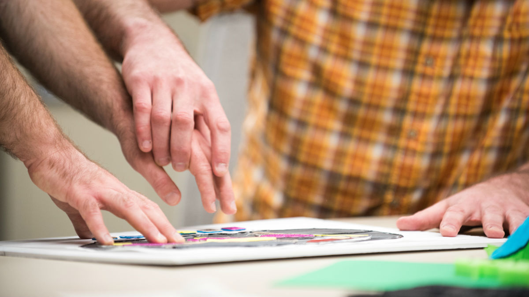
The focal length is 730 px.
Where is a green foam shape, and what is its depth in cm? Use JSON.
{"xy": [386, 276], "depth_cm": 68.0}
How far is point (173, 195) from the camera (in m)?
0.98
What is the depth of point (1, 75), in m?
0.85
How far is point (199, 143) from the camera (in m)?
1.01
